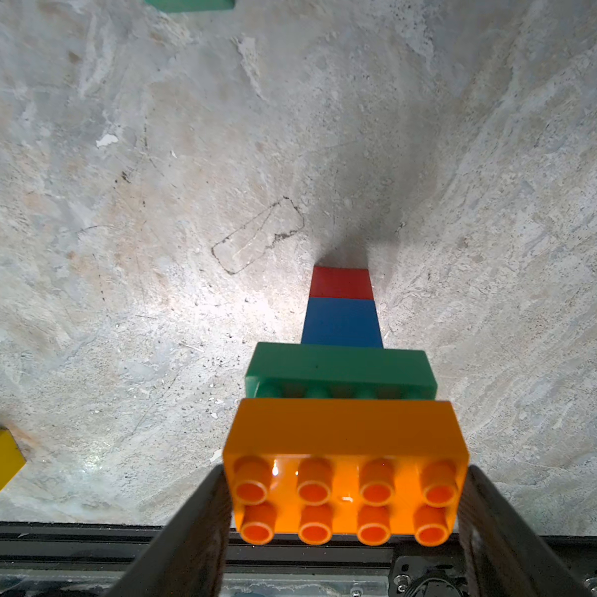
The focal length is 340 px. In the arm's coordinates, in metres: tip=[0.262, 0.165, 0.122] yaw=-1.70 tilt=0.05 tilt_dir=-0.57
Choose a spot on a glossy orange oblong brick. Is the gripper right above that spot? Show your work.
Glossy orange oblong brick: pixel (381, 446)
Where the gripper would land: (344, 486)
Offset right in the picture: about 0.009 m
Offset up in the picture: about 0.017 m
Picture right, in the arm's axes = (cos(yaw), sin(yaw)) = (cos(-1.70), sin(-1.70)) = (-0.129, -0.992)
Picture up, in the arm's axes = (-sin(yaw), cos(yaw)) = (0.992, -0.129)
Move = offset right * picture right + offset up * picture up = 0.009 * (-0.129, -0.992) + 0.017 * (0.992, -0.129) = (0.016, -0.011) m
New position = tip + move = (0.262, 0.165) + (0.016, -0.011) = (0.278, 0.154) m
Distance to move = sqrt(0.016^2 + (-0.011)^2) = 0.019 m
Lined up (within 0.02 m)? 0.019 < 0.02, so yes
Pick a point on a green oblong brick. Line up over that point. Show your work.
Green oblong brick: pixel (301, 369)
Where the gripper would land: (344, 486)
Offset right in the picture: about -0.014 m
Offset up in the picture: about 0.018 m
Picture right, in the arm's axes = (cos(yaw), sin(yaw)) = (cos(-1.70), sin(-1.70)) = (-0.129, -0.992)
Picture up, in the arm's axes = (-sin(yaw), cos(yaw)) = (0.992, -0.129)
Move = offset right * picture right + offset up * picture up = -0.014 * (-0.129, -0.992) + 0.018 * (0.992, -0.129) = (0.020, 0.012) m
New position = tip + move = (0.262, 0.165) + (0.020, 0.012) = (0.282, 0.177) m
Distance to move = sqrt(0.020^2 + 0.012^2) = 0.023 m
Lined up already (within 0.02 m)? 0.023 >= 0.02, so no
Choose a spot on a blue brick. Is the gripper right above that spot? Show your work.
Blue brick: pixel (341, 322)
Where the gripper would land: (344, 486)
Offset right in the picture: about 0.000 m
Offset up in the picture: about 0.015 m
Picture right, in the arm's axes = (cos(yaw), sin(yaw)) = (cos(-1.70), sin(-1.70)) = (-0.129, -0.992)
Picture up, in the arm's axes = (-sin(yaw), cos(yaw)) = (0.992, -0.129)
Move = offset right * picture right + offset up * picture up = 0.000 * (-0.129, -0.992) + 0.015 * (0.992, -0.129) = (0.015, -0.002) m
New position = tip + move = (0.262, 0.165) + (0.015, -0.002) = (0.277, 0.163) m
Distance to move = sqrt(0.015^2 + (-0.002)^2) = 0.015 m
Lined up (within 0.02 m)? 0.015 < 0.02, so yes
